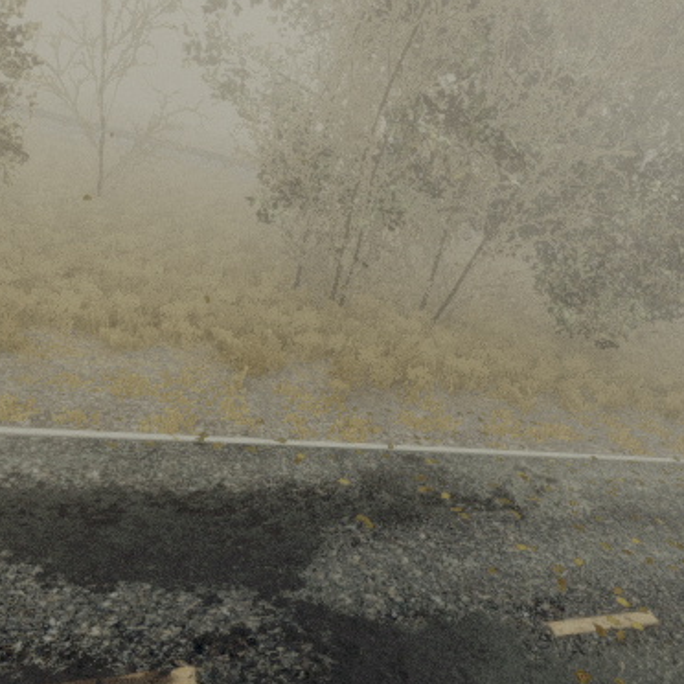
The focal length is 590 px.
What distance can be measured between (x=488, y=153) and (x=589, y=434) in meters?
6.52

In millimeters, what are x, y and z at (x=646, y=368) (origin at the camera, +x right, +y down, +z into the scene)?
(8682, 778, 15719)

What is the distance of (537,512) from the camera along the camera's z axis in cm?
774

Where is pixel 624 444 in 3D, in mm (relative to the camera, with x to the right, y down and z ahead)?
(5679, 2063, 11046)

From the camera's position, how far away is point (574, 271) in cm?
1539

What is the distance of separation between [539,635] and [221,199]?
21.0 metres

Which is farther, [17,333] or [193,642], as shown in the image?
[17,333]

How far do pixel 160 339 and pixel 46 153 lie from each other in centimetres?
1516

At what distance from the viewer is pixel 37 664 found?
440 centimetres

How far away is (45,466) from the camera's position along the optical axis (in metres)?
6.63

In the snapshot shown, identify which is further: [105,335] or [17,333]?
[105,335]

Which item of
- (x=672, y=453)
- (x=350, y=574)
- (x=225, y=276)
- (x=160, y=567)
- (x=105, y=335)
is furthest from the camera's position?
(x=225, y=276)

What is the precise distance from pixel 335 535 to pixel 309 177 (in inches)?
349

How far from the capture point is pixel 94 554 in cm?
550

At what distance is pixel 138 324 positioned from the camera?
10512 mm

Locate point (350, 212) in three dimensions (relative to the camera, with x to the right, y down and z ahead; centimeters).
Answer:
(26, -270, 1279)

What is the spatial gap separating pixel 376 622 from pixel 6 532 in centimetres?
340

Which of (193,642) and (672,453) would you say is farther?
(672,453)

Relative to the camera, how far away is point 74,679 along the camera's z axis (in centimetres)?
433

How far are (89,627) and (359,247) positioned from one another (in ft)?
34.4

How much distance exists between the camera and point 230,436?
8.10m

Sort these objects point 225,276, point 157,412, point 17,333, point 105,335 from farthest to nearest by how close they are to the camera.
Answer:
point 225,276 → point 105,335 → point 17,333 → point 157,412

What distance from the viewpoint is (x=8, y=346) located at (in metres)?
9.15
